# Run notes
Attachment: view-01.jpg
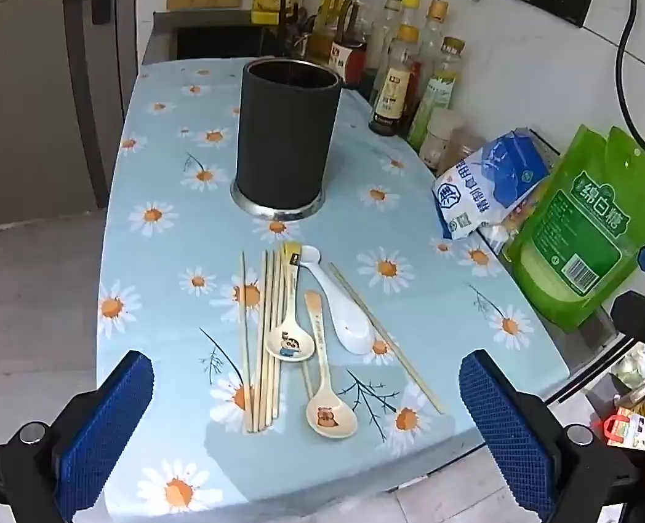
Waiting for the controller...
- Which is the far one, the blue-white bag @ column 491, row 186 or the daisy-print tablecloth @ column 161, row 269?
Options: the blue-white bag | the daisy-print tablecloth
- the blue-white bag
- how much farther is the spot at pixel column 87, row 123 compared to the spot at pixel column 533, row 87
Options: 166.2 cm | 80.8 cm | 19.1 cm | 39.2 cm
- 80.8 cm
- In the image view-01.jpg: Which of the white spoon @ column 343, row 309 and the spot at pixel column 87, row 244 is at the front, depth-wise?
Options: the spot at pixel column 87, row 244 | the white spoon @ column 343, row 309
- the white spoon @ column 343, row 309
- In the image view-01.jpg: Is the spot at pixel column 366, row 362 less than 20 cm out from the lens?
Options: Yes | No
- No
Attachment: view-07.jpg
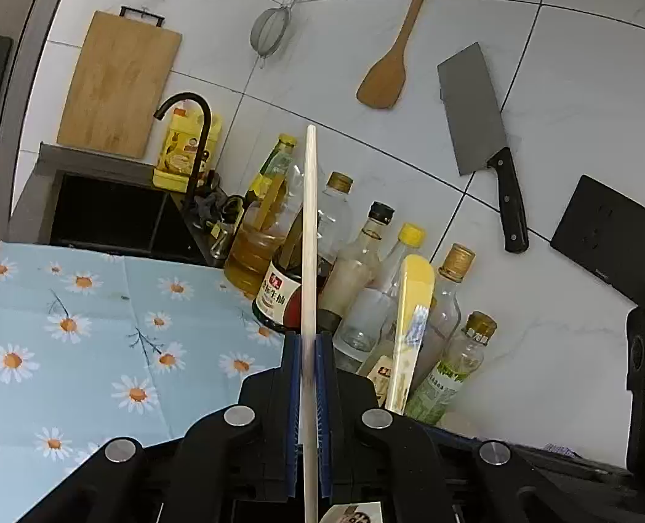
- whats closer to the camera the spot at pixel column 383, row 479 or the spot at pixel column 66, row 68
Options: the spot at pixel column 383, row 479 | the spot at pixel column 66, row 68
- the spot at pixel column 383, row 479
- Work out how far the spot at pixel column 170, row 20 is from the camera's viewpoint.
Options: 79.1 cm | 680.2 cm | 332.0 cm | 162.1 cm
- 79.1 cm
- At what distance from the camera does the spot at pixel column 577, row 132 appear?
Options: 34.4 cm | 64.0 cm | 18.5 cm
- 34.4 cm
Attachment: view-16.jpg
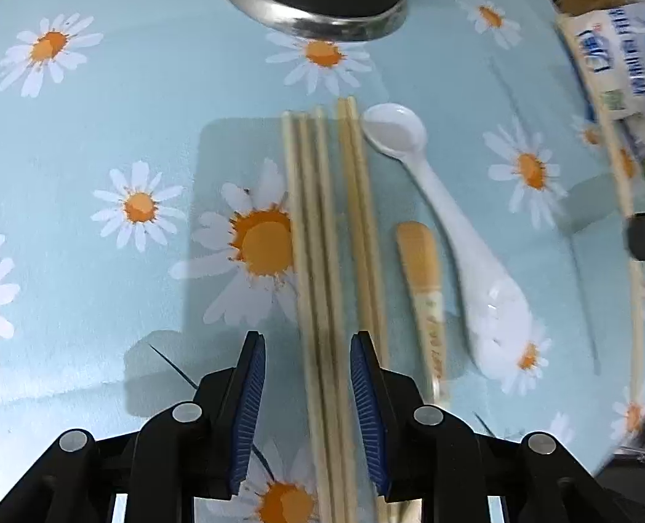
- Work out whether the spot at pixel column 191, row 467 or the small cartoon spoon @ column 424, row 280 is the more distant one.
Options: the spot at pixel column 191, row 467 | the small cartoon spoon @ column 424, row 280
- the small cartoon spoon @ column 424, row 280
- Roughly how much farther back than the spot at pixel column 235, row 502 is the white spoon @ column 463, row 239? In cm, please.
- 3.0 cm.
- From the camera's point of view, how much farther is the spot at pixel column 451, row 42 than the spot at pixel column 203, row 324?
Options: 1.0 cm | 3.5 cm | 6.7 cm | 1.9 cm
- 6.7 cm
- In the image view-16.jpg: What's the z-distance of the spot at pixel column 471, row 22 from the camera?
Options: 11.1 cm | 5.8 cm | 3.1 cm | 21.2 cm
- 21.2 cm
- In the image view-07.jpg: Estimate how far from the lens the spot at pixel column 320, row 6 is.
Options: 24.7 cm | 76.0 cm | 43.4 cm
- 76.0 cm
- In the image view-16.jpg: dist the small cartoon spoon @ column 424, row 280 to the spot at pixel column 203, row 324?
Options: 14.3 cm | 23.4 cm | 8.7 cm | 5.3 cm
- 8.7 cm
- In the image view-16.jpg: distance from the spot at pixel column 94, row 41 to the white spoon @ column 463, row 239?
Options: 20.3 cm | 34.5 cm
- 20.3 cm
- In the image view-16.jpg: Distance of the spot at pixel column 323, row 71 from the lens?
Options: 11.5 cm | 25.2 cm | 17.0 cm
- 17.0 cm
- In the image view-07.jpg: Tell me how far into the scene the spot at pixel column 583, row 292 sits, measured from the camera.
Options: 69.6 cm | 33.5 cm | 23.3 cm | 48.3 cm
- 33.5 cm
